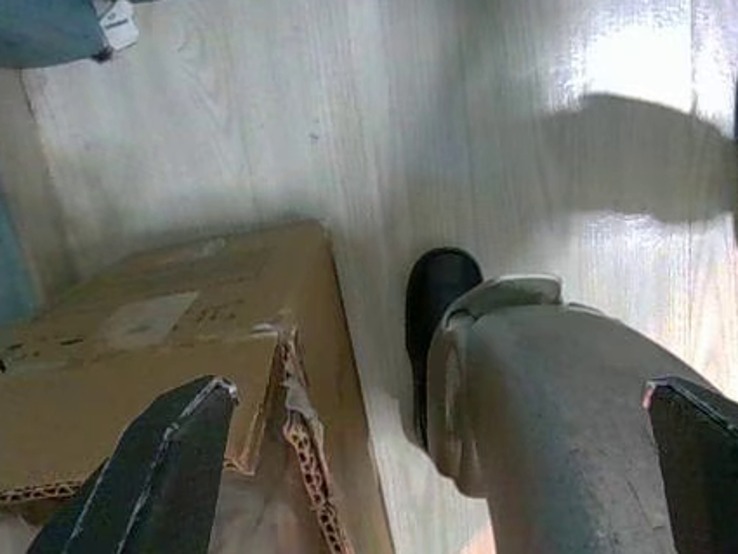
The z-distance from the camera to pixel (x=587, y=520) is 5.5 in.
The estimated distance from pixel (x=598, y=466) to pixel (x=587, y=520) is 0.7 in.
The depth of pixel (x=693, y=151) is 23.8 in.
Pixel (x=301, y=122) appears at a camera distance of 24.2 in.
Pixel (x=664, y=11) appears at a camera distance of 22.9 in.
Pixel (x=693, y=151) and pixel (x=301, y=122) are 13.3 in apart.
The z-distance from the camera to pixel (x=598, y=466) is 6.1 in.
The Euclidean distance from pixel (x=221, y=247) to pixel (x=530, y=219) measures 10.5 in.
